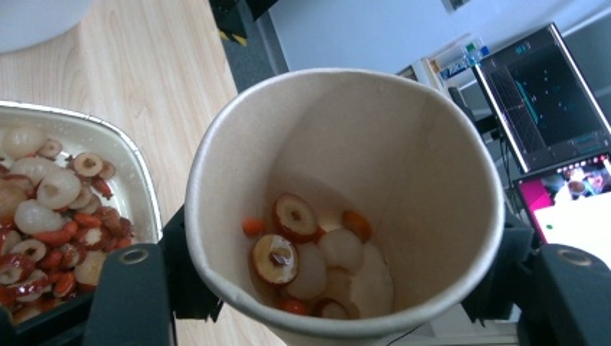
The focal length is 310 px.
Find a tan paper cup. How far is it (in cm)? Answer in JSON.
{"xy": [350, 139], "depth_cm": 11.6}
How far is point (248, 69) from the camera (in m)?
1.615
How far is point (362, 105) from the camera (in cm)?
10.3
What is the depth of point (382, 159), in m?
0.115
